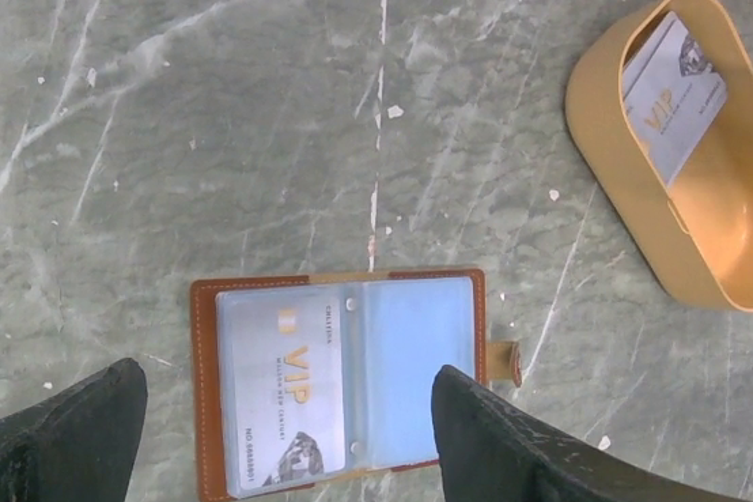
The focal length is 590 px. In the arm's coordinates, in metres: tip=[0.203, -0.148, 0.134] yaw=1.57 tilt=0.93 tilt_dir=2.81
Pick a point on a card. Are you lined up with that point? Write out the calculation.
Card: pixel (282, 377)
Where the gripper would land if lowered vertically: (184, 332)
Gap right in the image ≈ 0.043 m
Gap up in the image ≈ -0.021 m
Image right, in the arm's axes = (cos(yaw), sin(yaw)) = (cos(1.57), sin(1.57)) = (0.001, 1.000)
Image up, in the arm's axes = (-sin(yaw), cos(yaw)) = (-1.000, 0.001)
Move = gap right × image right + gap up × image up = 0.043 × (0.001, 1.000) + (-0.021) × (-1.000, 0.001) = (0.021, 0.043) m
New position = tip + move = (0.203, -0.148) + (0.021, 0.043) = (0.224, -0.105) m
Distance to move = √(0.021² + 0.043²) = 0.048 m
Lined up (within 0.02 m)? 0.048 ≥ 0.02, so no
